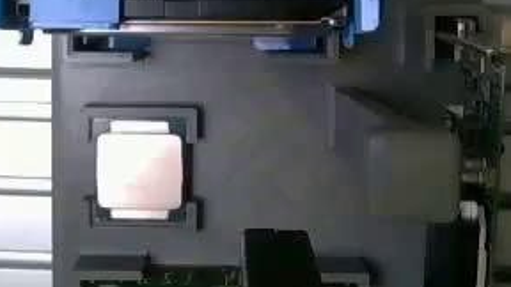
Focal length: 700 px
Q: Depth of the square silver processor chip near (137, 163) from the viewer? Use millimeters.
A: 343 millimeters.
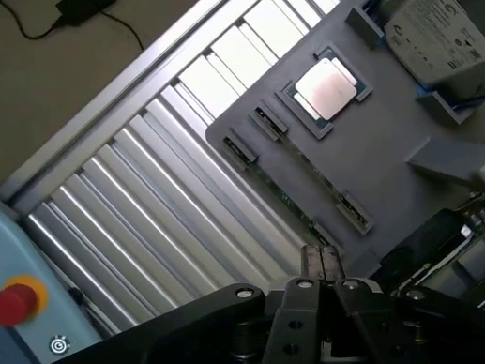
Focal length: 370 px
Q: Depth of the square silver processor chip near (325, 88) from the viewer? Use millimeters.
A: 313 millimeters.
